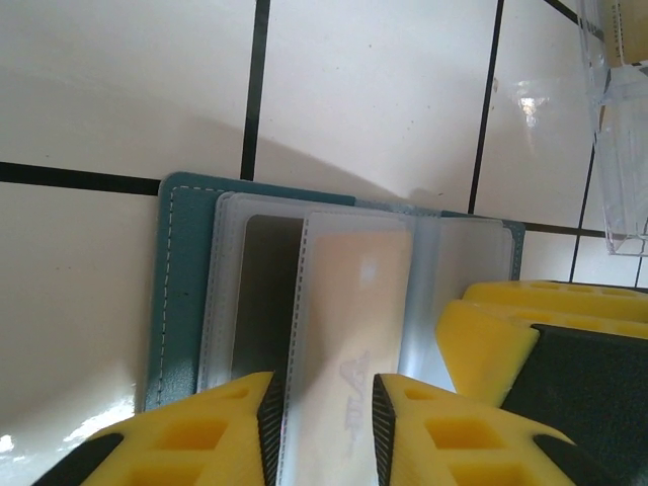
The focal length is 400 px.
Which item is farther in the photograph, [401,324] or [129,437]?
[401,324]

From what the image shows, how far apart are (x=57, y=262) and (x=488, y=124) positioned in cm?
15.7

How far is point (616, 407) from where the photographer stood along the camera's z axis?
0.091 meters

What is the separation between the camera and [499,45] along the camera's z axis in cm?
16.0

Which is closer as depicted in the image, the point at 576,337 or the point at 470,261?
the point at 576,337

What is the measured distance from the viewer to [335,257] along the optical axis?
0.110m

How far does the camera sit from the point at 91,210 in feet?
0.296

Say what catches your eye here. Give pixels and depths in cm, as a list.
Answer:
- tan card [354, 293]: 11.6 cm

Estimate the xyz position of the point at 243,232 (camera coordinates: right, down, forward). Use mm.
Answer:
(-20, -3, 100)

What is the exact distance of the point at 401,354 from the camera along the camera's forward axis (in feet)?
0.450

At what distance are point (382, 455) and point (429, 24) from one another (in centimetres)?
13.4

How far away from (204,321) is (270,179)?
0.043 m

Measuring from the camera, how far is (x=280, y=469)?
105 millimetres

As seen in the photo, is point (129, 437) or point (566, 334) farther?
point (566, 334)

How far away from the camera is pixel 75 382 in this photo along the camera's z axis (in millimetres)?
93

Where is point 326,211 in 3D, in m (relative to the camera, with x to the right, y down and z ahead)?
(0.001, -0.009, 0.111)

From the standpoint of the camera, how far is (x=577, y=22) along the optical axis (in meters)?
0.189

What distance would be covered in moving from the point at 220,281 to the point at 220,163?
0.102 ft
